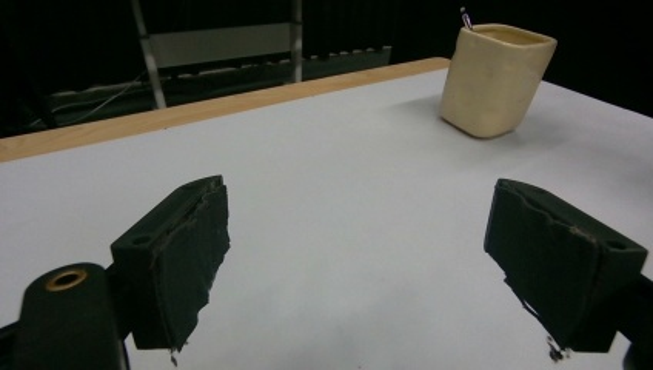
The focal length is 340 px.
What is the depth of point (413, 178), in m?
0.33
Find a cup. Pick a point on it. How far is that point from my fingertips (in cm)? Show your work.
Where the fingertips would meet: pixel (355, 207), depth ≈ 11.4 cm
Cup: pixel (504, 53), depth ≈ 33.8 cm
Forward = object depth - fingertip depth = 33.8 - 11.4 = 22.4 cm
Right of the fingertips ≈ 17.1 cm
Down from the fingertips ≈ -14.2 cm
Total distance = √(forward² + right² + down²) = √(22.4² + 17.1² + (-14.2)²) = 31.6 cm
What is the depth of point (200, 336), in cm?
19.4
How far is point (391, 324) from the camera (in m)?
0.21
